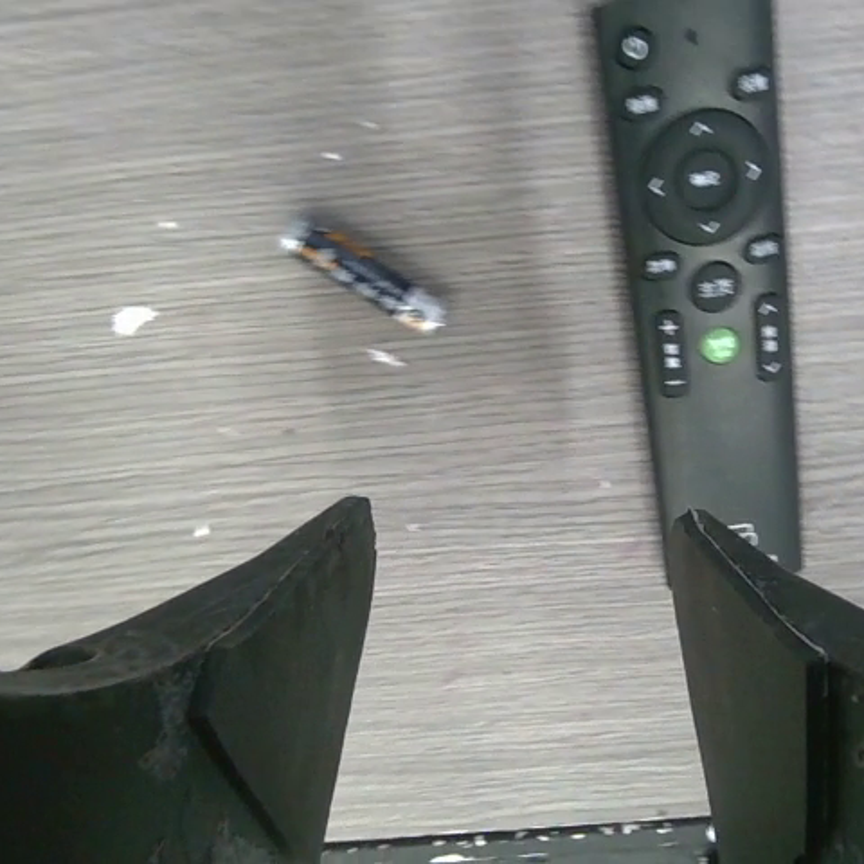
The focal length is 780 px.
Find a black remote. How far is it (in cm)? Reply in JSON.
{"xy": [688, 54], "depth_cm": 16.7}
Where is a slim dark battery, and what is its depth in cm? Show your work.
Pixel: (339, 256)
Edge pixels: (291, 227), (443, 322)
Span in pixels = √((443 - 291)² + (322 - 227)²) = 179 px
Real span ≈ 4.2 cm
Distance from the camera = focal length × real span / span in pixels = 780 × 4.2 / 179 = 18.3 cm
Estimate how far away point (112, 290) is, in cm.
19.7
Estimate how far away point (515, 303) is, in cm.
20.0
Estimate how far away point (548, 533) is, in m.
0.227
